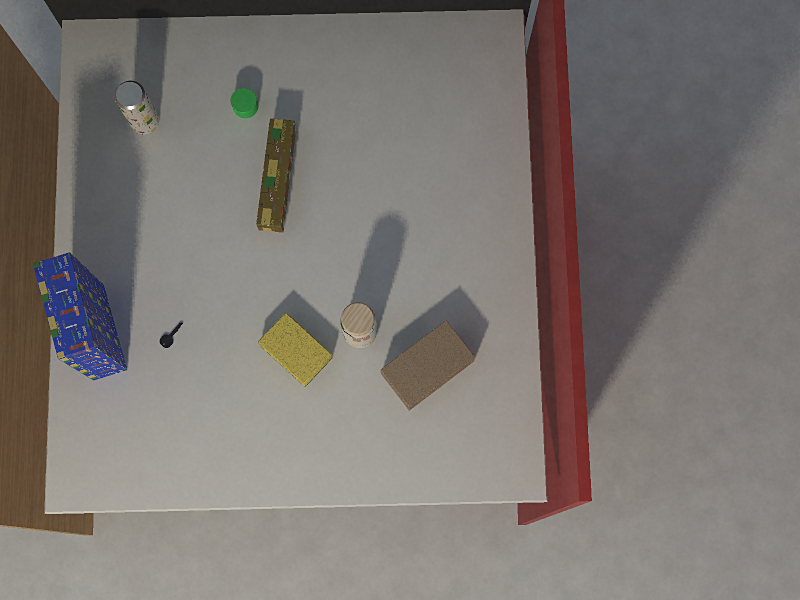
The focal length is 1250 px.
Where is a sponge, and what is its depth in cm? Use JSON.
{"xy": [295, 349], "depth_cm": 215.1}
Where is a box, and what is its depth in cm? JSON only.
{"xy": [79, 317], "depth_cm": 196.3}
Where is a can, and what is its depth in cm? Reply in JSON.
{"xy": [136, 107], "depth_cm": 214.4}
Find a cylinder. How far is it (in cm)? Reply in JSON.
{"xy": [244, 103], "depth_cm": 225.0}
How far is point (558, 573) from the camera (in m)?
2.972
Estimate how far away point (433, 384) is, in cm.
212.2
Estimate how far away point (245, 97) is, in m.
2.252
